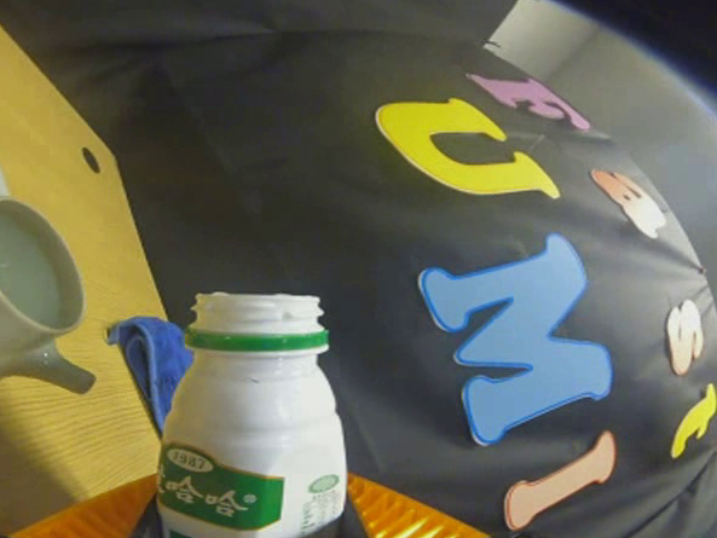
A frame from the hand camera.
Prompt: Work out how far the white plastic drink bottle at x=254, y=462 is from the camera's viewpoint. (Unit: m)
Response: 0.077

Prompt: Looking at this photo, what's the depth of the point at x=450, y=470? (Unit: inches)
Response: 20.3

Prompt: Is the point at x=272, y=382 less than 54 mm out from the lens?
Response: No

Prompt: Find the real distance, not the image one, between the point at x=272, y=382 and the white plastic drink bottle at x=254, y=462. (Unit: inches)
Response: 1.0

